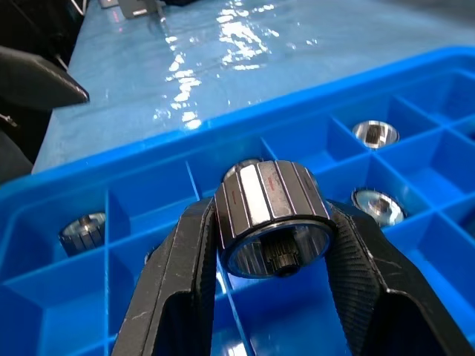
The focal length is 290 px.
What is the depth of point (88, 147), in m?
0.305
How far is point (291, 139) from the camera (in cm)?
20.4
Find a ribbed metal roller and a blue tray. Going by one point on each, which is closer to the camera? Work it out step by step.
Ribbed metal roller: at (276, 225), depth: about 7.3 cm
Blue tray: at (63, 304), depth: about 16.2 cm
Compare the depths: 7.3 < 16.2
Answer: ribbed metal roller
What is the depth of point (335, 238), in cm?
8.1
